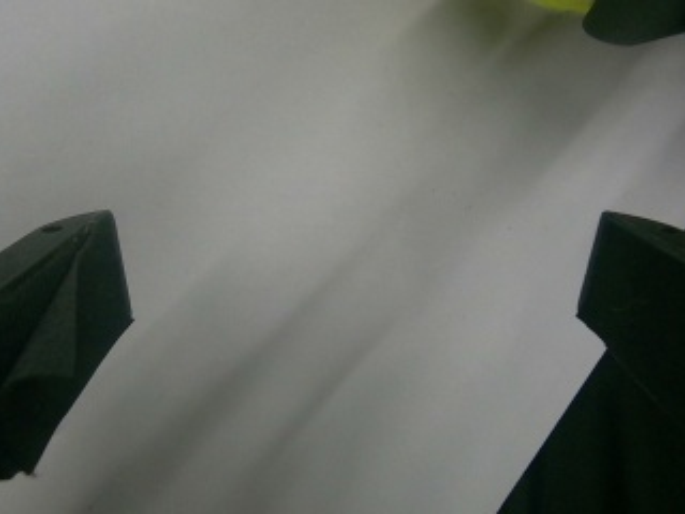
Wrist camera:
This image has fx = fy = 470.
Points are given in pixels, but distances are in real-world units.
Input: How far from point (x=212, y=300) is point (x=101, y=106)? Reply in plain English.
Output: I'd say 6.0 centimeters.
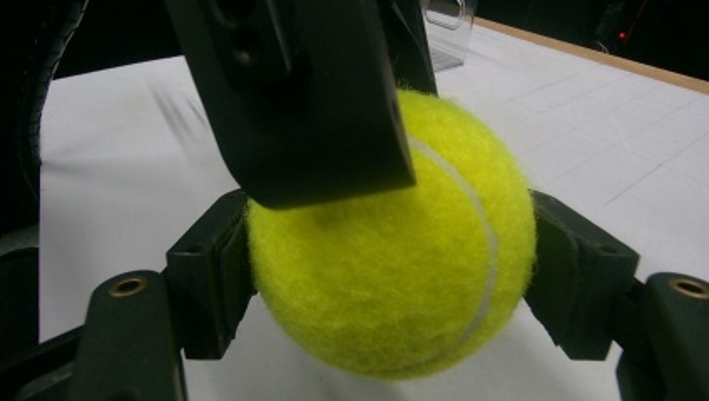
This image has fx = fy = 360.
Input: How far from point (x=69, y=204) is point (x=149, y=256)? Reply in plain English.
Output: I'd say 7.4 centimeters.
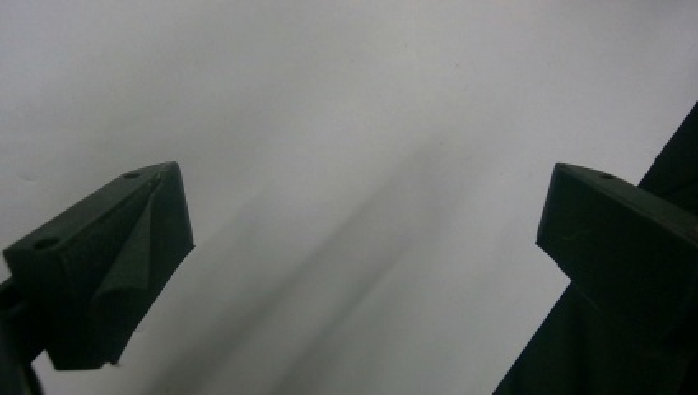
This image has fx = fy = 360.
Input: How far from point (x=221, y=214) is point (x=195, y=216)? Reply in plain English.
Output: I'd say 0.8 centimeters.
